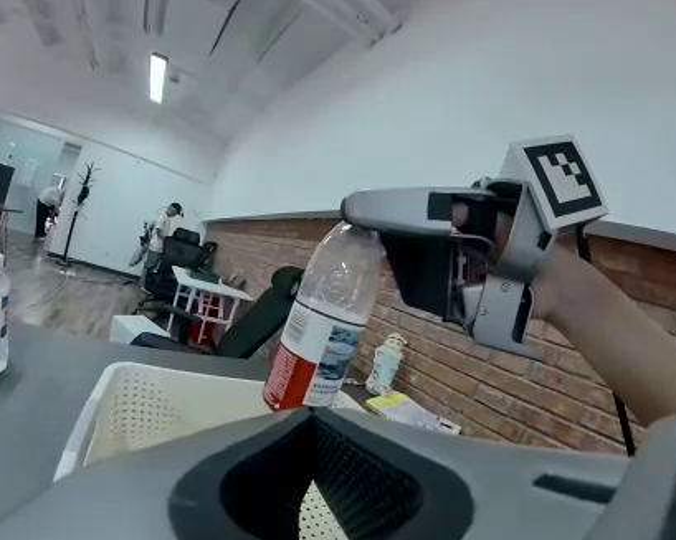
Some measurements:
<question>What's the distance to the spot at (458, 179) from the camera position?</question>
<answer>Approximately 80.8 centimeters</answer>
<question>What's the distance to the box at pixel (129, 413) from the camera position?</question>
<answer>Approximately 23.2 centimeters</answer>
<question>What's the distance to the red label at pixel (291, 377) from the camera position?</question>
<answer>Approximately 19.2 centimeters</answer>
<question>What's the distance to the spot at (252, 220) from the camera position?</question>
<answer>Approximately 251.4 centimeters</answer>
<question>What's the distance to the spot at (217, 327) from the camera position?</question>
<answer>Approximately 237.2 centimeters</answer>
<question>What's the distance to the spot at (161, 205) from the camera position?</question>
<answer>Approximately 382.0 centimeters</answer>
